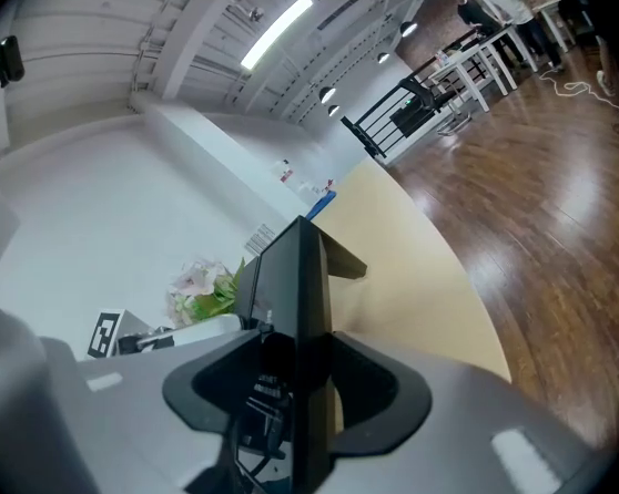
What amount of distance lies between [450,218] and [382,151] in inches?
90.22

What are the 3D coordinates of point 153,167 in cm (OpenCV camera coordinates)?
(-123.7, -65.0, 94.8)

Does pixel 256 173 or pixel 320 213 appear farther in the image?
pixel 256 173

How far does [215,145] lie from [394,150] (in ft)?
9.575

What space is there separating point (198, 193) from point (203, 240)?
17.10 inches

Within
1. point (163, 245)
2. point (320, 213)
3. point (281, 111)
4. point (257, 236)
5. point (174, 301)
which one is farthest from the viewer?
point (281, 111)

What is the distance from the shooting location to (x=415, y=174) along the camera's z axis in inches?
69.14

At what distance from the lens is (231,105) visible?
7.859 feet

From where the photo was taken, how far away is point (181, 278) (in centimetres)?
20.7

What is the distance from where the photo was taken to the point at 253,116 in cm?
287.1

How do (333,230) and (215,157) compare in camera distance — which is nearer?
(333,230)

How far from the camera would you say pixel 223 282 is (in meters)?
0.244

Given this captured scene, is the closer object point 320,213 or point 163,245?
point 320,213

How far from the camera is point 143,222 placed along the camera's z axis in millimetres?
788

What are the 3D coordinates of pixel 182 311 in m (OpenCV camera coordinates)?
(-0.187, 0.097, 0.198)

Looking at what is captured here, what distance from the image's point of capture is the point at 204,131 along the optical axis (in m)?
1.202

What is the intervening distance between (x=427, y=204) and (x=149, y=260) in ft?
6.829

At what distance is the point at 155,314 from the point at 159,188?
2.968 ft

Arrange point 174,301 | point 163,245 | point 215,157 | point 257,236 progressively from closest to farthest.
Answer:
point 174,301 → point 257,236 → point 163,245 → point 215,157

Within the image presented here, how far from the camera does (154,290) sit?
69.9cm

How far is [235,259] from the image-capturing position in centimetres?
116.2

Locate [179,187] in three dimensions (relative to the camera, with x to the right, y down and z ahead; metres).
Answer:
(-1.017, -0.475, 1.056)

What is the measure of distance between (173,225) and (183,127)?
0.893 meters
